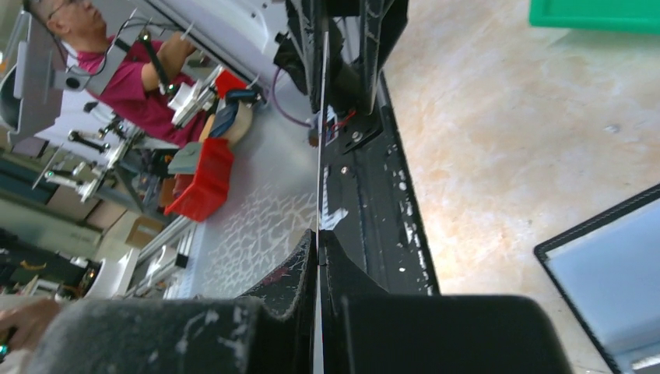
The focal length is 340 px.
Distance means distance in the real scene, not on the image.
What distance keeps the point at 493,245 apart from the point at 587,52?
188mm

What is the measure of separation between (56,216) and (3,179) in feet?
4.84

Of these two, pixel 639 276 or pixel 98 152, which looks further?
pixel 98 152

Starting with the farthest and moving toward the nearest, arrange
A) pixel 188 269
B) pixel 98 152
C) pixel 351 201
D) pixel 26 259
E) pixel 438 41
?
pixel 98 152, pixel 26 259, pixel 188 269, pixel 438 41, pixel 351 201

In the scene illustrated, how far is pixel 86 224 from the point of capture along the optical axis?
5502 mm

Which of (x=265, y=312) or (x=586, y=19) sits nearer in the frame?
(x=265, y=312)

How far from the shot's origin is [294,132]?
0.62 meters

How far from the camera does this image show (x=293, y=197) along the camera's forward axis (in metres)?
0.51

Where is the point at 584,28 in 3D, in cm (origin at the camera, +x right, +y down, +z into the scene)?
(20.8, -13.1, 27.2)

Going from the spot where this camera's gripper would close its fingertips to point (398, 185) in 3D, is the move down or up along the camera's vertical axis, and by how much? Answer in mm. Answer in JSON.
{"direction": "up", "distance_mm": 25}

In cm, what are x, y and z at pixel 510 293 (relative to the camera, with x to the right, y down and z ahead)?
(13.2, 7.6, 24.5)

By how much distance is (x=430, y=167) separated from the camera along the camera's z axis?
1.169ft

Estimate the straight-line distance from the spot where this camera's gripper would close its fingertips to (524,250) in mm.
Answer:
184

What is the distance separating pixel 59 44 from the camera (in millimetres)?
632

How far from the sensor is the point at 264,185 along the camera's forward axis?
0.60 m

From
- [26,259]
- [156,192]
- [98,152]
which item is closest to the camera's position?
[26,259]

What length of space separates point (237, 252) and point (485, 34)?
469 millimetres

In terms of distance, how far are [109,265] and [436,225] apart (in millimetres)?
850

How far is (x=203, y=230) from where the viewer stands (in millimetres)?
710

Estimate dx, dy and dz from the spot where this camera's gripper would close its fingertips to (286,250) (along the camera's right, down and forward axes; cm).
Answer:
(-5.7, 6.3, 31.4)

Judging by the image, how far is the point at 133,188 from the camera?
3689mm

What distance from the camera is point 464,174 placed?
32.2cm

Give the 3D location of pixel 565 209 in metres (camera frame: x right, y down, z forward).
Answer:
(0.172, 0.015, 0.244)

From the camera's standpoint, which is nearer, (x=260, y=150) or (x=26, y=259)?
(x=260, y=150)

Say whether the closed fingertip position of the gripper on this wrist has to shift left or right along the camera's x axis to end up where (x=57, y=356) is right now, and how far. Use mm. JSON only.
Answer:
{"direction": "left", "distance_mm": 21}

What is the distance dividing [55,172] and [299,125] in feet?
10.86

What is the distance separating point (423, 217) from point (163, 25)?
2.216 feet
